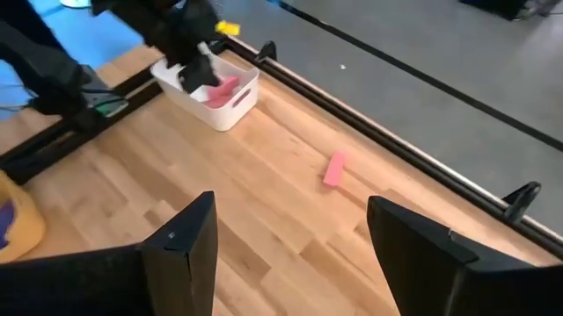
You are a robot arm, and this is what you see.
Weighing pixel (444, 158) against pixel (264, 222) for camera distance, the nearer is pixel (264, 222).
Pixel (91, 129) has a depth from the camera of 57.9cm.
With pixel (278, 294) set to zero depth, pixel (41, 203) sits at 7.6cm.
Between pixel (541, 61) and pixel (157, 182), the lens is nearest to pixel (157, 182).
